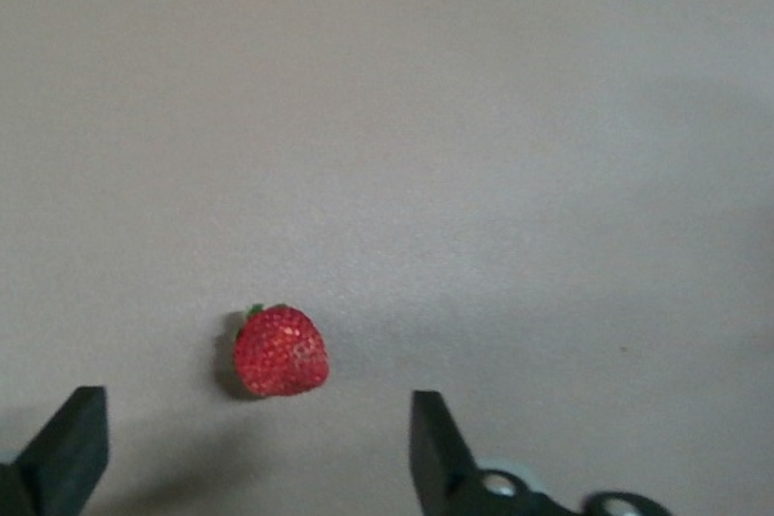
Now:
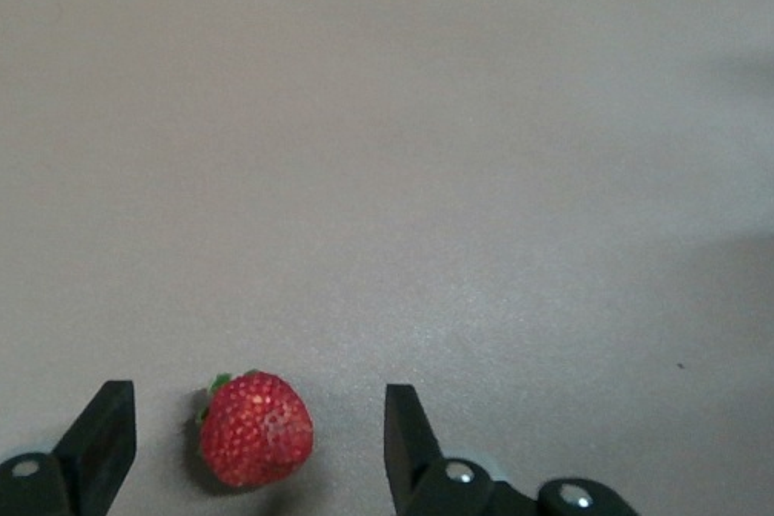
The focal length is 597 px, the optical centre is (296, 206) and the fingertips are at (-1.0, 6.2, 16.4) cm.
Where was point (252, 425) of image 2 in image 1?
[283, 351]
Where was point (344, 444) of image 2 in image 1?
[346, 373]
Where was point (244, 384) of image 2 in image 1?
[277, 316]
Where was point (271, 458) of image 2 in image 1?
[295, 379]
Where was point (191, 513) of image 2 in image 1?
[221, 413]
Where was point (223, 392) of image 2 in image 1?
[259, 320]
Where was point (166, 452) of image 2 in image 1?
[200, 358]
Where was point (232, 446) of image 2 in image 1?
[263, 364]
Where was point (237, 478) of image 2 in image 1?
[263, 390]
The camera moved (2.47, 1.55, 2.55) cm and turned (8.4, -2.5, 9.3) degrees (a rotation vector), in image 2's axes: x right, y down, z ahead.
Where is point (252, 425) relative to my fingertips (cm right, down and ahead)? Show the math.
Same point in image 1: (283, 351)
Lens distortion: small
Without the rotation = (283, 351) rotated by (-8.4, 2.5, -9.3) degrees = (341, 446)
Disparity in x = 341 - 252 = 89 px
Pixels from centre = 341 - 296 = 45 px
Depth = (focal length × move right - pixels from centre × move ahead) / disparity = (597 × 2.47 - 45 × 2.55) / 89 = (1474.59 - 114.75) / 89 = 1359.84 / 89 = 15.3 cm
Right of the camera = (x - centre x) × depth / focal length = (252 - 296) × 15.3 / 597 = -1.1 cm
Down from the camera = (y - centre y) × depth / focal length = (425 - 206) × 15.3 / 597 = 5.6 cm
Offset = (right, down, depth) - fingertips = (-1.1, 5.6, 15.3) - (-1.0, 6.2, 16.4) = (-0.1, -0.6, -1.1) cm
Between the fingers? yes
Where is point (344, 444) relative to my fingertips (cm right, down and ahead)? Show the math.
Same point in image 1: (346, 373)
Lens distortion: small
Without the rotation = (346, 373) rotated by (-8.4, 2.5, -9.3) degrees = (411, 460)
Disparity in x = 411 - 344 = 67 px
Pixels from centre = 411 - 296 = 115 px
Depth = (focal length × move right - pixels from centre × move ahead) / disparity = (597 × 2.47 - 115 × 2.55) / 67 = (1474.59 - 293.25) / 67 = 1181.34 / 67 = 17.6 cm
Right of the camera = (x - centre x) × depth / focal length = (344 - 296) × 17.6 / 597 = 1.4 cm
Down from the camera = (y - centre y) × depth / focal length = (444 - 206) × 17.6 / 597 = 7.0 cm
Offset = (right, down, depth) - fingertips = (1.4, 7.0, 17.6) - (-1.0, 6.2, 16.4) = (2.4, 0.8, 1.2) cm
Between the fingers? maybe
